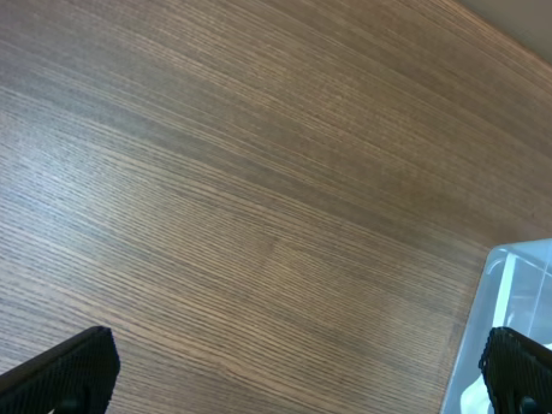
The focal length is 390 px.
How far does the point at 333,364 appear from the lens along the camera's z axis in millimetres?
280

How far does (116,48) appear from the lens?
0.28 metres

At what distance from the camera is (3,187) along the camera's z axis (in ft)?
0.82

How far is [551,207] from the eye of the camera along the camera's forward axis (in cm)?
34.8

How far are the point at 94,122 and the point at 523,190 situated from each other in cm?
35.9

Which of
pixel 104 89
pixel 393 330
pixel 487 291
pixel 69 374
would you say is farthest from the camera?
pixel 487 291

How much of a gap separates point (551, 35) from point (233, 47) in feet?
1.00

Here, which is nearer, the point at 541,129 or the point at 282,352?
the point at 282,352

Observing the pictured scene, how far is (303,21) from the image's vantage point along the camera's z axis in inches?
12.45

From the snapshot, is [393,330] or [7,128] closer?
[7,128]

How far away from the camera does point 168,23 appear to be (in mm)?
291

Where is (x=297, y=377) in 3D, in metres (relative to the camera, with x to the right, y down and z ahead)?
(0.016, 0.120, 0.273)

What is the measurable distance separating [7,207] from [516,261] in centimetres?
38.6

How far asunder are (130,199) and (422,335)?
0.24 metres

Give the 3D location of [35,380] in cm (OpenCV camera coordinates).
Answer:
(-4.2, 3.0, 7.1)

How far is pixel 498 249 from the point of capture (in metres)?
0.32

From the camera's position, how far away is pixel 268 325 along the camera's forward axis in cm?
27.4

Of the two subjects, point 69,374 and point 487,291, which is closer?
point 69,374

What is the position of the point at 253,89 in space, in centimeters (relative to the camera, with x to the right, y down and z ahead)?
(-1.7, -8.9, 29.8)

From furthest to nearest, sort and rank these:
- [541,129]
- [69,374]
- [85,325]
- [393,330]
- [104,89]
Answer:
[541,129], [393,330], [104,89], [85,325], [69,374]

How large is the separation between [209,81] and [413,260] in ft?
0.69

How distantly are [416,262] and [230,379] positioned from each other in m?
0.17

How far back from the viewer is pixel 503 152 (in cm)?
34.3
